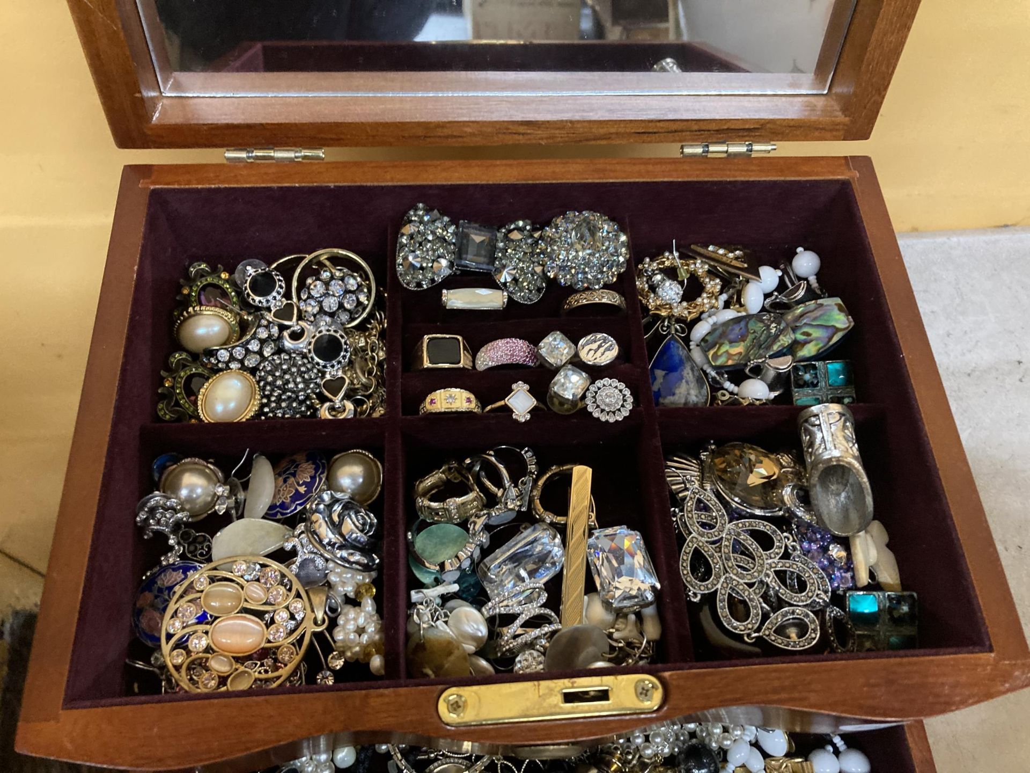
Not the length, the width: how wide is the large rectangular crystal stone seen at column 522, row 560 in mm? -> Close to 17 mm.
Not the length, the width: how wide is the blue lapis pendant seen at column 677, row 373 in mm? -> Close to 18 mm.
Please tell me how long the large rectangular crystal stone seen at column 522, row 560 is. [mm] -> It's about 31 mm long.
please estimate depth for the brass lock plate seen at column 550, row 699
[mm] -> Close to 315 mm.
How far does the blue lapis pendant seen at column 677, row 373 extend at its longest in mm? -> Roughly 33 mm at its longest.
Estimate how far from the lens the blue lapis pendant seen at column 677, row 373 is. [mm] -> 410 mm from the camera.
